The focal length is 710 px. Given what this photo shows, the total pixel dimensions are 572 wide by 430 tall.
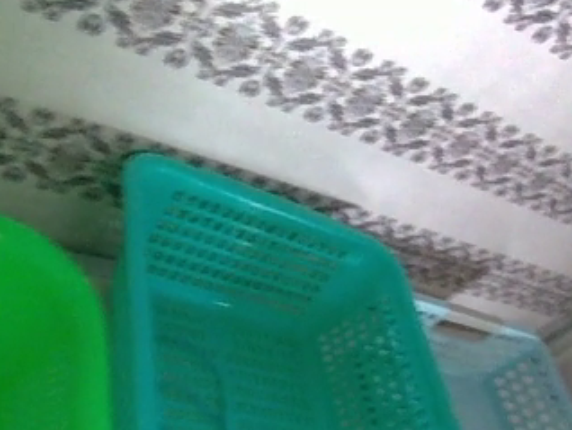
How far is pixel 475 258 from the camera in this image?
0.763 m

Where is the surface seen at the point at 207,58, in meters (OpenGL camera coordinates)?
(-0.052, 0.102, -0.477)

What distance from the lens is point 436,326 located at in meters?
0.679

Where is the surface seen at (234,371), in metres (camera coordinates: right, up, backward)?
(-0.041, -0.125, -0.558)

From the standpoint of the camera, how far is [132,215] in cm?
45.2

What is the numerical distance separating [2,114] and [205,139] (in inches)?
5.62

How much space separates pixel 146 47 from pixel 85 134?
80 mm

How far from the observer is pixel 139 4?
434mm

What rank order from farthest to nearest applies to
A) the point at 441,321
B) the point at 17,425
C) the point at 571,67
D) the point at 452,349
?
the point at 452,349 > the point at 441,321 > the point at 571,67 > the point at 17,425

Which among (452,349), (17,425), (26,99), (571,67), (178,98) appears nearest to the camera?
(17,425)

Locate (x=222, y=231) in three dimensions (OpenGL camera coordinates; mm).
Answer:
(-50, -13, -553)

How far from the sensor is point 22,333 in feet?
1.301

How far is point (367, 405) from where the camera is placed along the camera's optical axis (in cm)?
56.5

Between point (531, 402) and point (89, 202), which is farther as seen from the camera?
point (531, 402)

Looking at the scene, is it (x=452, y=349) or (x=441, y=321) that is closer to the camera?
(x=441, y=321)

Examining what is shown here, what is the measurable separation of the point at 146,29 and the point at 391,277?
0.286 metres

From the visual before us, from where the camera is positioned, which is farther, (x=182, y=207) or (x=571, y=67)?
(x=571, y=67)

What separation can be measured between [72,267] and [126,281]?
33 mm

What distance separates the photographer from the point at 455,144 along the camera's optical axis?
61.2 centimetres

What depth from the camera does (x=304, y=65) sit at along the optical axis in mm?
504

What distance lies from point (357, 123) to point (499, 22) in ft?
0.406

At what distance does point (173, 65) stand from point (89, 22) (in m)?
0.063

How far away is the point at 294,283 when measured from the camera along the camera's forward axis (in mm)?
609
